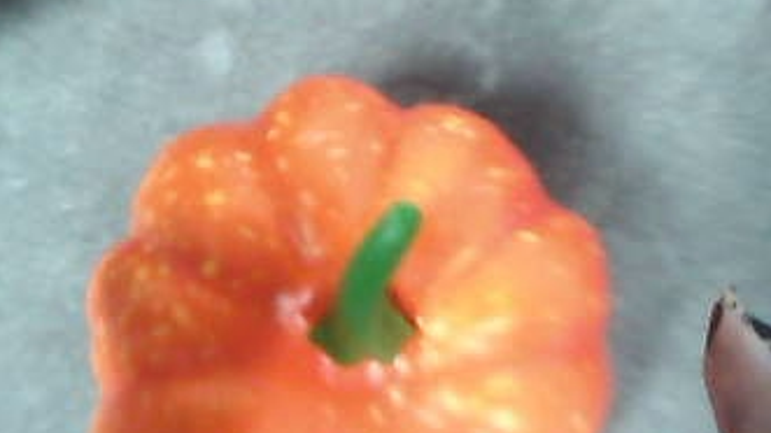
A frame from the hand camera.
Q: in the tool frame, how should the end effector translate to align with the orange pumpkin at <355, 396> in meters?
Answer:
0.002 right and 0.015 down
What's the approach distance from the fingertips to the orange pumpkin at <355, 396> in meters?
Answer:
0.007
